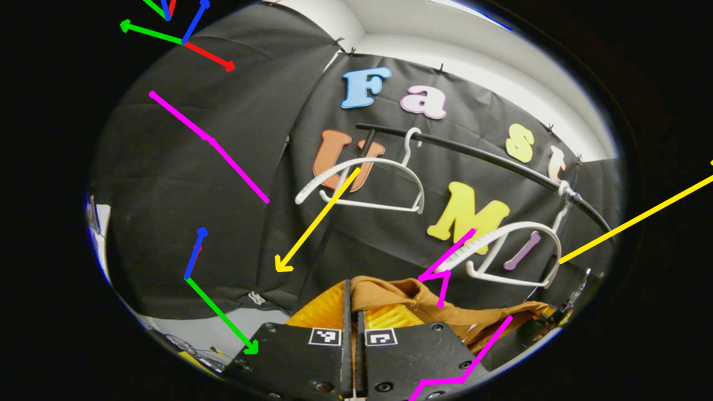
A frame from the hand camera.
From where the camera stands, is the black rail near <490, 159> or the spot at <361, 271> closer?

the black rail near <490, 159>

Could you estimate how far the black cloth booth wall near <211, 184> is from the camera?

53.5 centimeters

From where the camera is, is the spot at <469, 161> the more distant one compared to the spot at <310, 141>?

no

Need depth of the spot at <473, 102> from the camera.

62.1 centimeters

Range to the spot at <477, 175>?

63.0 centimeters

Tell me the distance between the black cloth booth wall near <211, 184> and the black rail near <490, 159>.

84.5 centimeters

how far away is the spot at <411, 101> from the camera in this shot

68.9 centimeters

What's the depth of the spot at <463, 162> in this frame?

64.1 centimeters

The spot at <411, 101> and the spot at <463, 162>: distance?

40.8 centimeters

